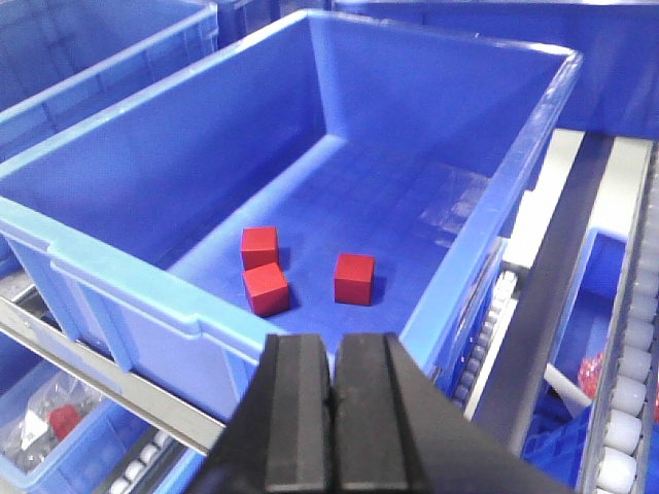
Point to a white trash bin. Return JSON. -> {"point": null}
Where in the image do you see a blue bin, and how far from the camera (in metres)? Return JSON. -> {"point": [125, 262], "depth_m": 0.307}
